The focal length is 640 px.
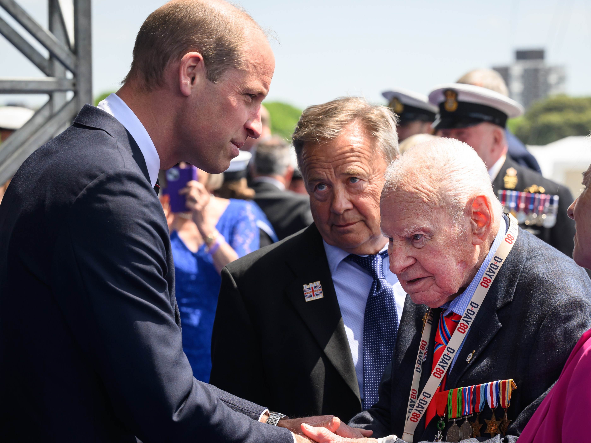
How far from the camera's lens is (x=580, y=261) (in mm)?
1787

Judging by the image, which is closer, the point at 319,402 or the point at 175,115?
the point at 175,115

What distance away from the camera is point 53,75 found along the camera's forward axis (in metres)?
4.16

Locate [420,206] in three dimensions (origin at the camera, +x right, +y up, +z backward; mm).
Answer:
(400, 48, -2043)

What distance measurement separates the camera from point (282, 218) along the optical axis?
5977 mm

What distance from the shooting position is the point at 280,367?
254 cm

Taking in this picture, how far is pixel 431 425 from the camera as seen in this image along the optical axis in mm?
2032

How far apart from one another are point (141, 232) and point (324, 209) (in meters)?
1.20

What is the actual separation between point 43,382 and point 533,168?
17.2 feet

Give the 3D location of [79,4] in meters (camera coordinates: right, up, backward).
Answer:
(-1.30, 1.31, -3.97)

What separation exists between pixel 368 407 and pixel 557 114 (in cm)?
8178

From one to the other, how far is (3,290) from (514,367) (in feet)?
4.75

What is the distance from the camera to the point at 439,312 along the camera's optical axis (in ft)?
7.17

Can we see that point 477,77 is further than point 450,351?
Yes

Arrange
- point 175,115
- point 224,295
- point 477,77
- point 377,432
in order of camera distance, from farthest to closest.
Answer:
1. point 477,77
2. point 224,295
3. point 377,432
4. point 175,115

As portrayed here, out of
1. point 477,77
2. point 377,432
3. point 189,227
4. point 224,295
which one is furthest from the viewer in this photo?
point 477,77

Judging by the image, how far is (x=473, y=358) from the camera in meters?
1.96

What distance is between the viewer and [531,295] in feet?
6.32

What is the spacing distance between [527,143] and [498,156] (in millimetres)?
70166

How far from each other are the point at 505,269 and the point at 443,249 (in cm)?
21

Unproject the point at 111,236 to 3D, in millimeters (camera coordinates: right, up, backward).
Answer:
(-443, -36, -1582)

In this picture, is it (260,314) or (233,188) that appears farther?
(233,188)

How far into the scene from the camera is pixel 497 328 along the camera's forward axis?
76.8 inches
